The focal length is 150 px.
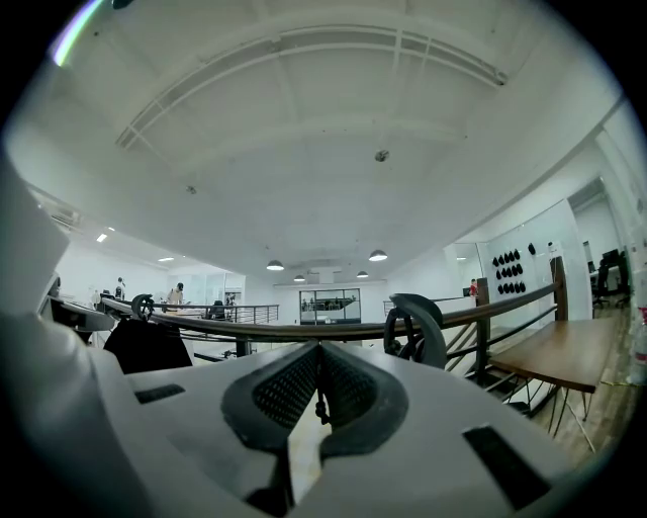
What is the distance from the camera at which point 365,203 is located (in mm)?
3347

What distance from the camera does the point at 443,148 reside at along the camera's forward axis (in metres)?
1.847

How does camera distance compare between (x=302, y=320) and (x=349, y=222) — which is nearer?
(x=349, y=222)

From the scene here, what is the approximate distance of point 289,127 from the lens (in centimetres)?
177.6

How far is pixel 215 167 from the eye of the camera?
2.119 meters

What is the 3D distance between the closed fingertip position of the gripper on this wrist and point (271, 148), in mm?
2876

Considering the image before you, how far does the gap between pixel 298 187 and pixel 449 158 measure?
297.1cm

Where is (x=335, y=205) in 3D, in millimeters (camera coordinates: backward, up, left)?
(-3427, 1396, -270)

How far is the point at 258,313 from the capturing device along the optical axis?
19.239ft

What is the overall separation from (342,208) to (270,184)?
1.710 meters

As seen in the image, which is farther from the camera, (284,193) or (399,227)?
(399,227)

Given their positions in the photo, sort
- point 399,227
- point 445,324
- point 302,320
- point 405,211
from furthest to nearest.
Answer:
point 302,320 → point 399,227 → point 405,211 → point 445,324

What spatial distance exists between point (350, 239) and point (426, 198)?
8.045 ft

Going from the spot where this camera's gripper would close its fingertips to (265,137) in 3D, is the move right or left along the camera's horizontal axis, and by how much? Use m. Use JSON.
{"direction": "left", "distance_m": 0.886}

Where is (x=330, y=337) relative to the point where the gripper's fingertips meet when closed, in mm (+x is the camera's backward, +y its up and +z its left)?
(-577, -286, -38)

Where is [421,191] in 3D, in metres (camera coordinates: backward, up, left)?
(-2.855, 1.636, -2.155)

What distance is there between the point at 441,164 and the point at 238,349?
3.896m

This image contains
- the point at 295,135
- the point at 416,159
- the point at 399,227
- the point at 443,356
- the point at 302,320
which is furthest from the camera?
the point at 302,320

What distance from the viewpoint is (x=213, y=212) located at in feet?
9.869

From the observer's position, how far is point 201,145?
1674mm

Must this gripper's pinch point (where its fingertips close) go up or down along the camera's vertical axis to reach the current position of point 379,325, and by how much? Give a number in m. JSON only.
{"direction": "down", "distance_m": 0.234}

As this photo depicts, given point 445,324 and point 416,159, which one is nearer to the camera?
point 445,324

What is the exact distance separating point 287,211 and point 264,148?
63.67 inches

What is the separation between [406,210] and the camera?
347.0cm

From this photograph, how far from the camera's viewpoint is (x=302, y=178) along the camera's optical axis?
8.824 ft

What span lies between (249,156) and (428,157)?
123.22 inches

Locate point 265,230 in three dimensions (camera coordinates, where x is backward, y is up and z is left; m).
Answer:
(-4.082, 0.996, 1.634)
